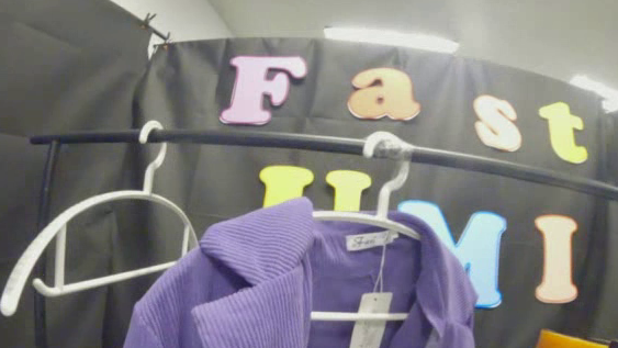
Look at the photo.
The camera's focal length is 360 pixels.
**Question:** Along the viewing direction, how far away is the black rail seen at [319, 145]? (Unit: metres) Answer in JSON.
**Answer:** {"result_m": 0.365}

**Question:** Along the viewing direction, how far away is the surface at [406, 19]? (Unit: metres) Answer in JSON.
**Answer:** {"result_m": 2.549}

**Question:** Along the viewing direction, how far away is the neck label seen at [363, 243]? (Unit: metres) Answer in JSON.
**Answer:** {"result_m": 0.327}

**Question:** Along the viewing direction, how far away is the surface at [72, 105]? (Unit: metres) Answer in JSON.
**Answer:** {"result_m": 0.898}

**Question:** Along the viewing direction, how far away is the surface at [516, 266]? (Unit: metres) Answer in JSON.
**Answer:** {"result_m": 0.892}

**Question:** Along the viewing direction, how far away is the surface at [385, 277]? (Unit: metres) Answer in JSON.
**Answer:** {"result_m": 0.335}

